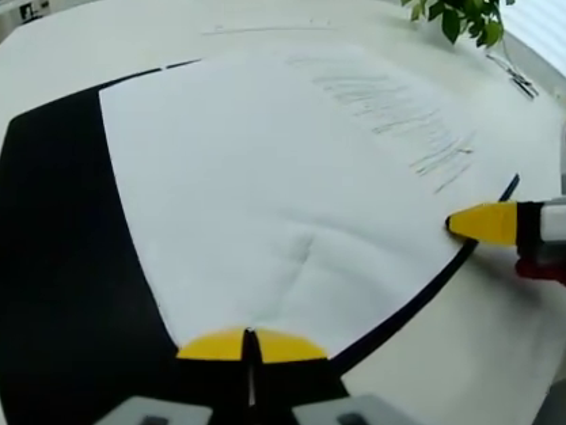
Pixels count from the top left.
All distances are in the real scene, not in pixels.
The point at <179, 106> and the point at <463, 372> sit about 28.5 centimetres from each other.
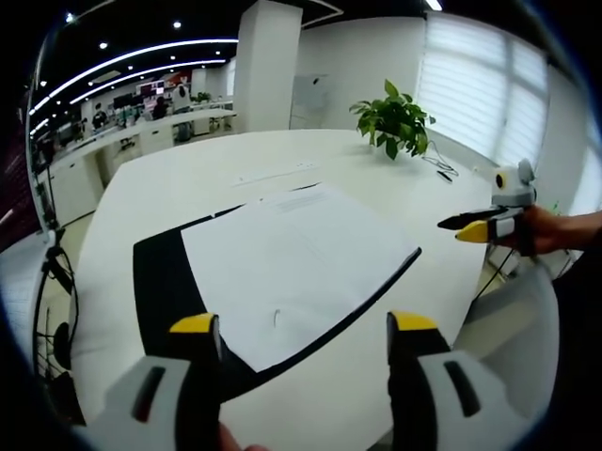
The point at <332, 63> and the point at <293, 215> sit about 333.2 centimetres from each other.
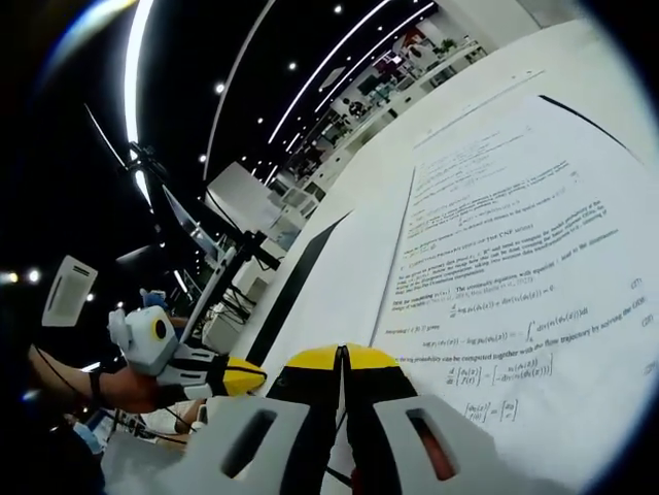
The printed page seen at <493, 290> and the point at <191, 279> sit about 156.2 centimetres from each other.
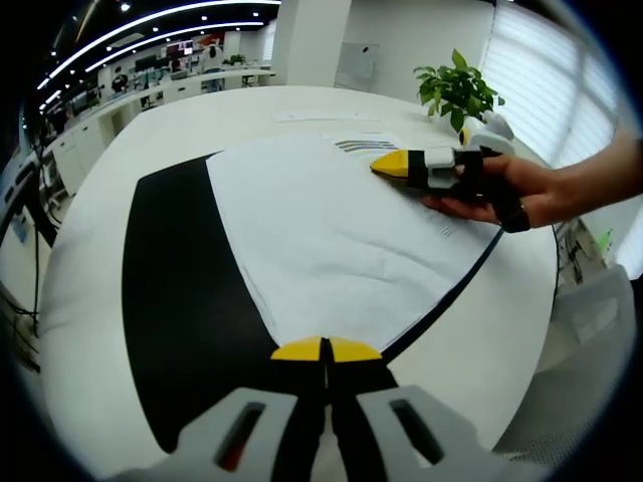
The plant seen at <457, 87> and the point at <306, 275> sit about 91.4 centimetres from each other.
